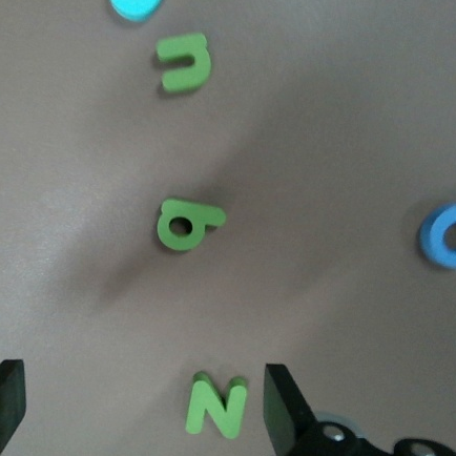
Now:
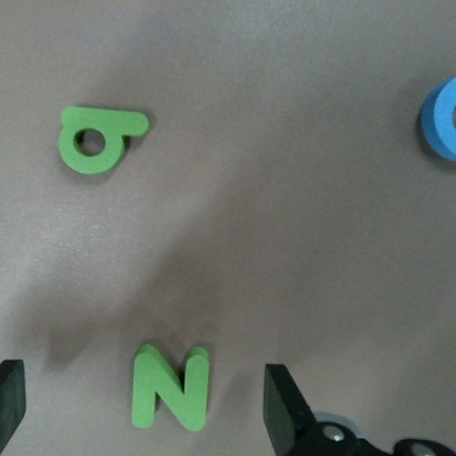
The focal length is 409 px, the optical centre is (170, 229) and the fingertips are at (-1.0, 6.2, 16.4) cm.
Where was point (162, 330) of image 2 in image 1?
[213, 364]
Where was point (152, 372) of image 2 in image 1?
[204, 394]
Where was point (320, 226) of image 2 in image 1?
[339, 300]
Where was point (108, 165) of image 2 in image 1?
[192, 245]
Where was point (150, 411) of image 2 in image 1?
[200, 422]
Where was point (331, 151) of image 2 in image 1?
[353, 248]
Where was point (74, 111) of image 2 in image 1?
[172, 203]
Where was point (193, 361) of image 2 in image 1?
[235, 390]
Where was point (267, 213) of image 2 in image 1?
[301, 288]
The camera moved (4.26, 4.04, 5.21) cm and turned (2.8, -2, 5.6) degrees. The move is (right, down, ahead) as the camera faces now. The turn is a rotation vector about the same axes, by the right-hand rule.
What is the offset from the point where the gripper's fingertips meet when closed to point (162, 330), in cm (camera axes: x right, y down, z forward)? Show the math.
In image 1: (213, 364)
Lens distortion: small
With the camera's turn undone = (213, 364) rotated by (-2.8, 2, -5.6) degrees = (243, 382)
Shift in x = 243 - 162 = 81 px
Pixels from centre = 243 - 170 = 73 px
Depth = (focal length · move right - pixels from centre · move ahead) / shift = (409 · 4.26 - 73 · 5.21) / 81 = (1742.34 - 380.33) / 81 = 1362.01 / 81 = 16.8 cm
Right of the camera = (x - centre x) · depth / focal length = (162 - 170) · 16.8 / 409 = -0.3 cm
Down from the camera = (y - centre y) · depth / focal length = (330 - 229) · 16.8 / 409 = 4.1 cm
Offset = (right, down, depth) - fingertips = (-0.3, 4.1, 16.8) - (-1.0, 6.2, 16.4) = (0.7, -2.1, 0.4) cm
Between the fingers? no
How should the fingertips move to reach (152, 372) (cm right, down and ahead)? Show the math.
In image 1: (204, 394)
Lens distortion: small
With the camera's turn undone = (204, 394) rotated by (-2.8, 2, -5.6) degrees = (237, 414)
Shift in x = 237 - 152 = 85 px
Pixels from centre = 237 - 170 = 67 px
Depth = (focal length · move right - pixels from centre · move ahead) / shift = (409 · 4.26 - 67 · 5.21) / 85 = (1742.34 - 349.07) / 85 = 1393.27 / 85 = 16.4 cm
Right of the camera = (x - centre x) · depth / focal length = (152 - 170) · 16.4 / 409 = -0.7 cm
Down from the camera = (y - centre y) · depth / focal length = (372 - 229) · 16.4 / 409 = 5.7 cm
Offset = (right, down, depth) - fingertips = (-0.7, 5.7, 16.4) - (-1.0, 6.2, 16.4) = (0.3, -0.5, 0.0) cm
Between the fingers? yes
